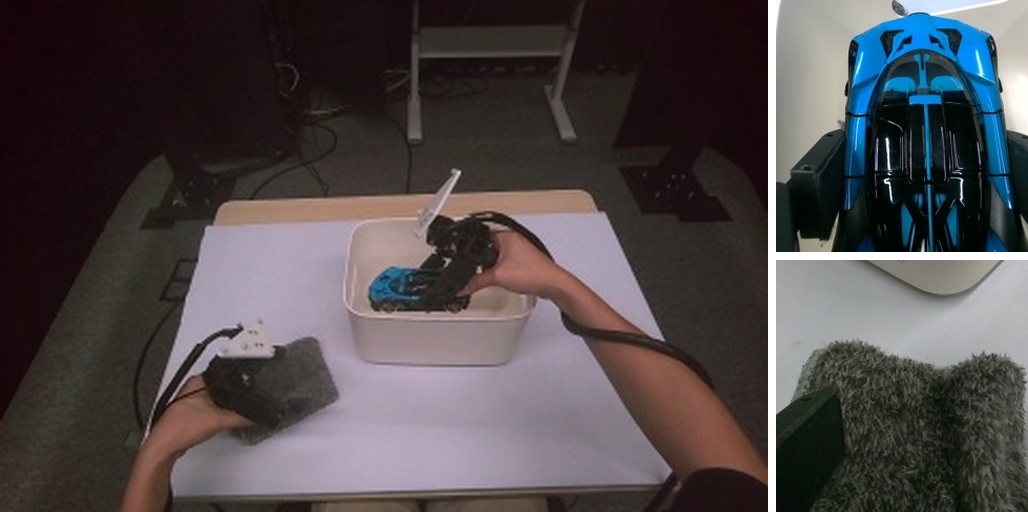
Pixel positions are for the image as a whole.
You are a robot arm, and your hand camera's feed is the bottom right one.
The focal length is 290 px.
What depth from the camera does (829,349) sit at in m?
0.146

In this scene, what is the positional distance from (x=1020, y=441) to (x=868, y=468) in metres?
0.076

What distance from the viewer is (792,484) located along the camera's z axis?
0.072 metres

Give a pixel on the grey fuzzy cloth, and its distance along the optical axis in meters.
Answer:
(927, 441), 0.144 meters

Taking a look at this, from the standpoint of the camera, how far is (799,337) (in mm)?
198

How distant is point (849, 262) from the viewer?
0.225 m

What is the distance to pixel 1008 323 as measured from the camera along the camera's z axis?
18.7cm

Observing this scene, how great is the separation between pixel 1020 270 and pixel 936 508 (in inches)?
7.11

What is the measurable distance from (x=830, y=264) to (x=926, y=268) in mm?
86

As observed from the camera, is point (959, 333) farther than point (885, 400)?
Yes

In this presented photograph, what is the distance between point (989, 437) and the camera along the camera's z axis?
0.377 feet

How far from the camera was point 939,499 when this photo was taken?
0.400 ft

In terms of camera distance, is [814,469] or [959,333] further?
[959,333]

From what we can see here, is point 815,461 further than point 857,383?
No

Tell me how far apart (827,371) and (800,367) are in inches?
2.11

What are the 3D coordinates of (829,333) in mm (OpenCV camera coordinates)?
(-46, -34, 197)

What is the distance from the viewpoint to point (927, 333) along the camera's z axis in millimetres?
190

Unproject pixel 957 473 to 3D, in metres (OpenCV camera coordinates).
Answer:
(0.023, 0.037, 0.122)
